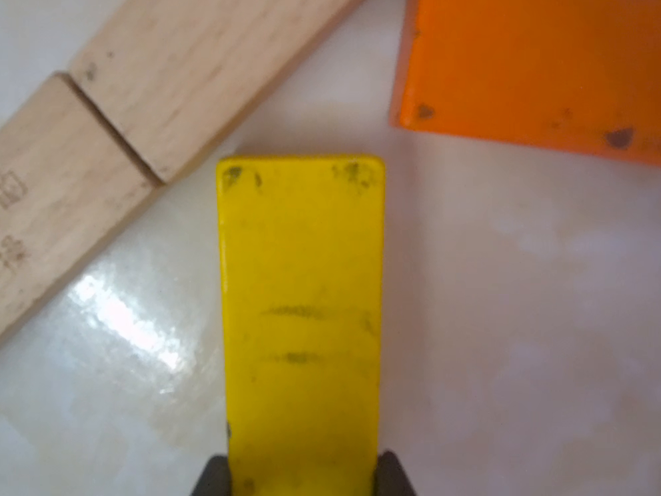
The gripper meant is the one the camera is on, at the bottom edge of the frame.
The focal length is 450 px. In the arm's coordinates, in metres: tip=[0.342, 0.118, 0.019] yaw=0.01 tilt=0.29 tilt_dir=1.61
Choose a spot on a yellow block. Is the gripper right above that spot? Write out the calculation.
Yellow block: pixel (301, 309)
Where the gripper would land: (293, 481)
Error right in the picture ≈ 0.001 m
Error up in the picture ≈ 0.039 m
Picture right, in the arm's axes = (cos(yaw), sin(yaw)) = (cos(0.01), sin(0.01)) = (1.000, 0.010)
Picture up, in the arm's axes = (-sin(yaw), cos(yaw)) = (-0.010, 1.000)
Move = error right × picture right + error up × picture up = 0.001 × (1.000, 0.010) + 0.039 × (-0.010, 1.000) = (0.001, 0.039) m
Goal = tip + move = (0.342, 0.118) + (0.001, 0.039) = (0.343, 0.157) m
Length of the move = √(0.001² + 0.039²) = 0.039 m
Lined up (within 0.02 m)? 0.039 ≥ 0.02, so no
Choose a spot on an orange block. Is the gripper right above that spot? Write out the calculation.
Orange block: pixel (659, 59)
Where the gripper would land: (293, 481)
Error right in the picture ≈ 0.057 m
Error up in the picture ≈ 0.078 m
Picture right, in the arm's axes = (cos(yaw), sin(yaw)) = (cos(0.01), sin(0.01)) = (1.000, 0.010)
Picture up, in the arm's axes = (-sin(yaw), cos(yaw)) = (-0.010, 1.000)
Move = error right × picture right + error up × picture up = 0.057 × (1.000, 0.010) + 0.078 × (-0.010, 1.000) = (0.056, 0.079) m
Goal = tip + move = (0.342, 0.118) + (0.056, 0.079) = (0.398, 0.197) m
Length of the move = √(0.056² + 0.079²) = 0.097 m
Lined up (within 0.02 m)? 0.097 ≥ 0.02, so no
